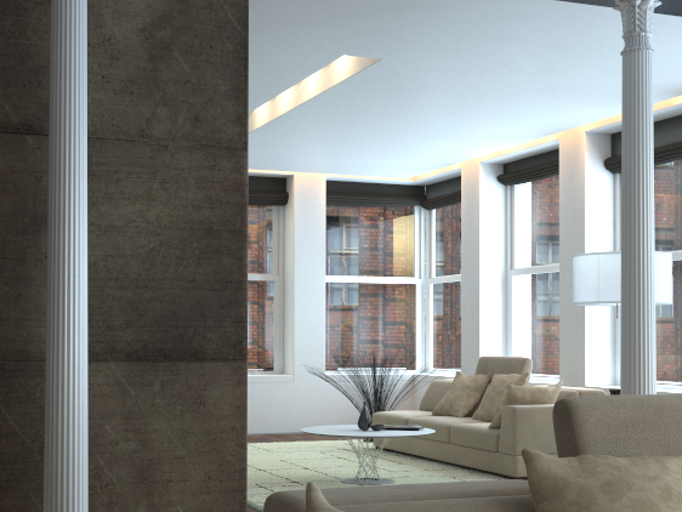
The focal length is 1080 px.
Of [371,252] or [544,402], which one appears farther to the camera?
[371,252]

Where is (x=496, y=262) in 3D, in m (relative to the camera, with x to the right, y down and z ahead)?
(1.68, 0.08, 11.76)

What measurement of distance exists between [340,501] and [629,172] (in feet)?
11.4

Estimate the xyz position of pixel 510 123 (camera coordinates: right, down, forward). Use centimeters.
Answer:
(148, -116, 962)

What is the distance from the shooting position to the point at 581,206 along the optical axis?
10.1 m

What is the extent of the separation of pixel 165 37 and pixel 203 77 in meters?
0.25

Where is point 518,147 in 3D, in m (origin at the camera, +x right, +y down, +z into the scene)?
(1.78, -1.09, 11.06)

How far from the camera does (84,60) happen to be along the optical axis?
15.0 ft

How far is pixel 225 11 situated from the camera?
514cm

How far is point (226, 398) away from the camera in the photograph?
500cm

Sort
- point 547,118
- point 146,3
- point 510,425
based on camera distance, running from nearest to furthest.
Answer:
point 146,3
point 510,425
point 547,118

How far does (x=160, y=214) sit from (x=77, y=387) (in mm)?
940

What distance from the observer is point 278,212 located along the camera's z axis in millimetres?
12812

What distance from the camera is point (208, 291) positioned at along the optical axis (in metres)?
5.01

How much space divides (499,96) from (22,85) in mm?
4686

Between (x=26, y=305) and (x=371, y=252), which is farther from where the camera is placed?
(x=371, y=252)

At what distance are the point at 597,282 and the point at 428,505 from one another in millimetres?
5356

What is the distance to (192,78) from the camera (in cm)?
505

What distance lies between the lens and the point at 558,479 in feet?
9.05

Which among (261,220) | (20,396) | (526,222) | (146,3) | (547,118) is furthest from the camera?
(261,220)

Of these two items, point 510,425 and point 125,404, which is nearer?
point 125,404

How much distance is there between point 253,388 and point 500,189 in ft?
11.6

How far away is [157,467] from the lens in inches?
191
